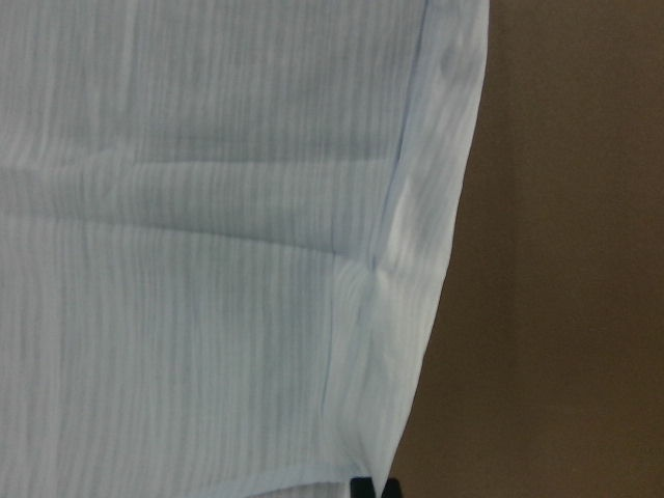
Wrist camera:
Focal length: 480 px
distance camera the surface at x=398, y=36
Give it in metres. Round it.
=> 0.19 m.
what's the real distance the surface at x=388, y=400 to the surface at x=247, y=355
Give it in metres. Round it.
=> 0.06 m.
How far is the surface at x=614, y=408 from where the picture was taken? Give it in metres. Round it.
=> 0.19 m.
